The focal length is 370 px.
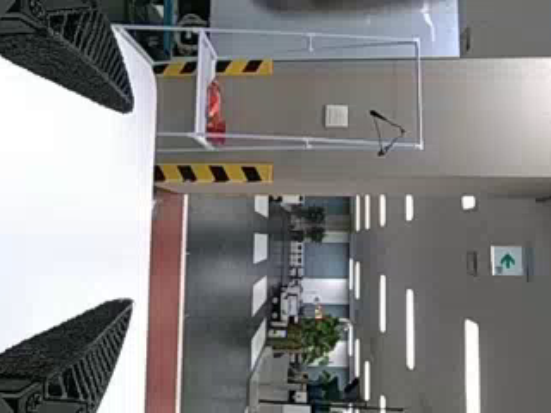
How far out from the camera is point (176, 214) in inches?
115.05

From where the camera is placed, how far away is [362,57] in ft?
7.031

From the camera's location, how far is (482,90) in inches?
80.37

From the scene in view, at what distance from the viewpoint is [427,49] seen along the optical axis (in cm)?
218.3

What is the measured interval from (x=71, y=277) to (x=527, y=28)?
368.4 centimetres

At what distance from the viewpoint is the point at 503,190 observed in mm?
2367

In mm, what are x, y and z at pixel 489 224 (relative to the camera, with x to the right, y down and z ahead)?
(2020, 170, 3466)

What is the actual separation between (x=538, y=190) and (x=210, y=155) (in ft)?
6.687

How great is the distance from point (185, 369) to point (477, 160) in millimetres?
2774

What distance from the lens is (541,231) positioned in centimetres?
266.9

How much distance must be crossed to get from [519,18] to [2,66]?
3.851m

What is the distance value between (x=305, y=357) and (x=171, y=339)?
666.6 centimetres

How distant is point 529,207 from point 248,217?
411.9 centimetres

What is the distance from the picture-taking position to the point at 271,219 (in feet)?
30.263

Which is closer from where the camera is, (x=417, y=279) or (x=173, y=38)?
(x=173, y=38)

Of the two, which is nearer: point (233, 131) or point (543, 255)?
point (233, 131)

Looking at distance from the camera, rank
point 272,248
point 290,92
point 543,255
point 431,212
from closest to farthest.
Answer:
point 290,92, point 543,255, point 431,212, point 272,248

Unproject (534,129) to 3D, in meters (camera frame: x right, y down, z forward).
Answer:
(1.406, -0.416, 1.983)

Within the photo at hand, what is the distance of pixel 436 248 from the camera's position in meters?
5.022

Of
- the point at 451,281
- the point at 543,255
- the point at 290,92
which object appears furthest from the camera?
the point at 451,281

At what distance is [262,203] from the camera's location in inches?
306.87

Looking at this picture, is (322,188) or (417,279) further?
(417,279)

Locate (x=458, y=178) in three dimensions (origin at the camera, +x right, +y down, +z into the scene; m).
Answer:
(1.018, -0.158, 2.048)
